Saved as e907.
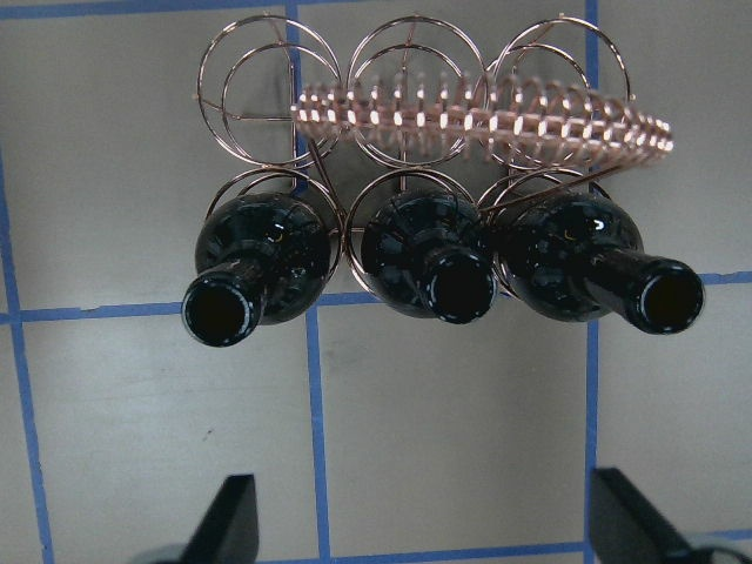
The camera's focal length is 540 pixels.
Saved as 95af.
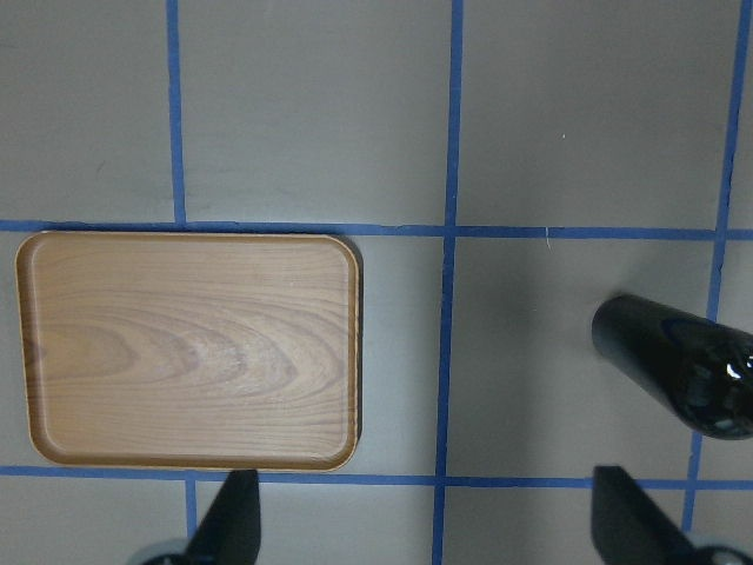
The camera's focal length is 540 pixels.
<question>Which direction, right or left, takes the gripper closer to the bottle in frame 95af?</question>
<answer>Right</answer>
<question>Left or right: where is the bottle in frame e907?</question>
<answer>Left</answer>
